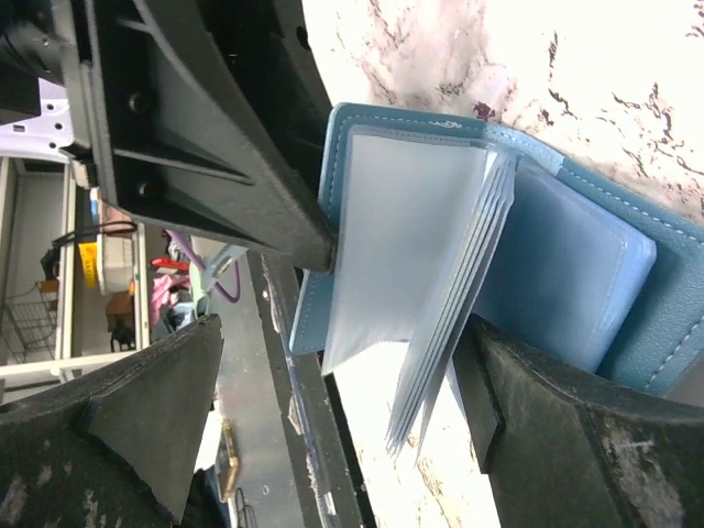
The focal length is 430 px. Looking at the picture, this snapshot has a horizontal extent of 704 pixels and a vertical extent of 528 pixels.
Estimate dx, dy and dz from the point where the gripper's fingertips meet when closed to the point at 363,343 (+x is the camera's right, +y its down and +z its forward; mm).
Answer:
(9, 10, 15)

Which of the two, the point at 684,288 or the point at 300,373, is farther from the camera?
the point at 300,373

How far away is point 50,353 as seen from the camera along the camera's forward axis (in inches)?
83.65

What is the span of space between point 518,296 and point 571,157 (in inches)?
1.83

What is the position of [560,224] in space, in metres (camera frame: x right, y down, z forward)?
(0.055, -0.011, 0.114)

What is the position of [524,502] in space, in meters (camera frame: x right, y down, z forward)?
(0.035, 0.049, 0.090)

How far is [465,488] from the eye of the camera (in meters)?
0.189

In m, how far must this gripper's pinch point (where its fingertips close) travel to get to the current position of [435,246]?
0.042

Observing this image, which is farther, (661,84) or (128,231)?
(128,231)

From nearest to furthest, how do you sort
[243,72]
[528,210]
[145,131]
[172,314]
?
[528,210], [145,131], [243,72], [172,314]

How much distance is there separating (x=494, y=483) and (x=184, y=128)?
0.467ft

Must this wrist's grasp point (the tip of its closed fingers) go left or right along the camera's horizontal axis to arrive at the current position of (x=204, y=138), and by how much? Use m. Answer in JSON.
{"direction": "left", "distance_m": 0.044}

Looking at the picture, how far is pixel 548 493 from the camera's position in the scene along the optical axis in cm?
7.8

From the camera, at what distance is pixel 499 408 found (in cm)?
10.5

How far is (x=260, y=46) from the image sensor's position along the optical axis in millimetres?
162

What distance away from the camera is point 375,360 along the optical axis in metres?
0.257

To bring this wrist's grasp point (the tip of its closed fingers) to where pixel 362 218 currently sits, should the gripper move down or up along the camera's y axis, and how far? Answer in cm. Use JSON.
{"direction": "up", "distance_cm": 3.5}

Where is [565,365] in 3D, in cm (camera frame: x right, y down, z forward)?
(4.6, 2.2, 9.4)

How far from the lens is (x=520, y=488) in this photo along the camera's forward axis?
92 mm

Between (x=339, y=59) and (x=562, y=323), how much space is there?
0.759 ft

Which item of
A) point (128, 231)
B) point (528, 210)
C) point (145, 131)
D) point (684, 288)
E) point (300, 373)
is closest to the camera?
point (684, 288)

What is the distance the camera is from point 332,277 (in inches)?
6.22

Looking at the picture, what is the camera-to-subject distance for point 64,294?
2004mm

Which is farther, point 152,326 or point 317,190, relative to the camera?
point 152,326

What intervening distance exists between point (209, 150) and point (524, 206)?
102mm

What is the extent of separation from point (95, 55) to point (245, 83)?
5.7cm

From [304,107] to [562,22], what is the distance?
91 millimetres
